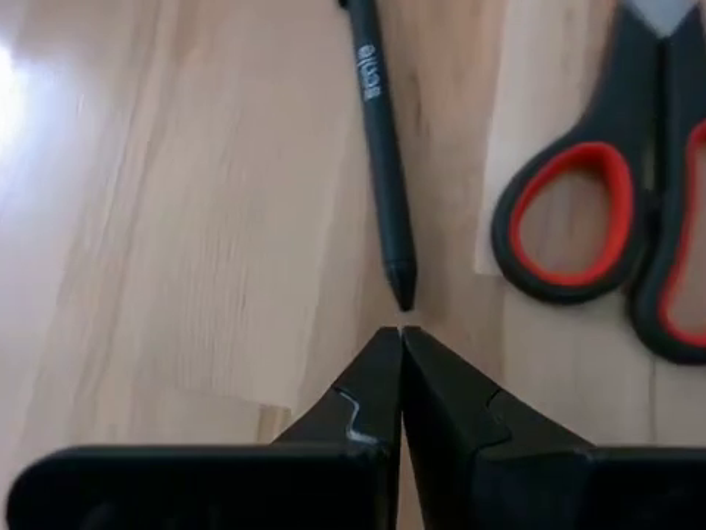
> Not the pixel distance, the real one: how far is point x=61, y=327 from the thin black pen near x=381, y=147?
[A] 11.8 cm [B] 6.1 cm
A
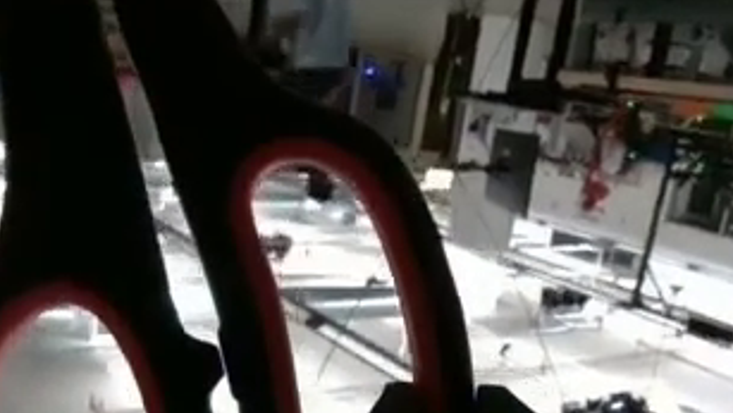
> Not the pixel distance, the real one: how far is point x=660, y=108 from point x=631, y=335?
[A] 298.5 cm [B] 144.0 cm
B
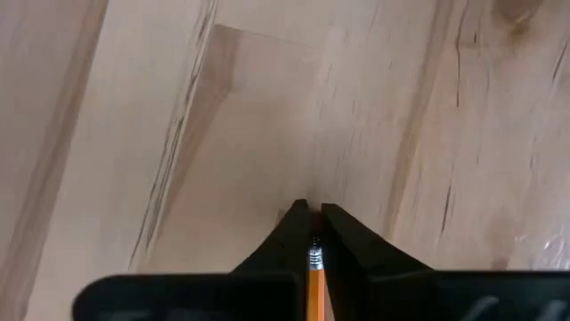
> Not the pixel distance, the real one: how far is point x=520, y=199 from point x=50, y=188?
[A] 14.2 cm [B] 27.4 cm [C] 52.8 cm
A
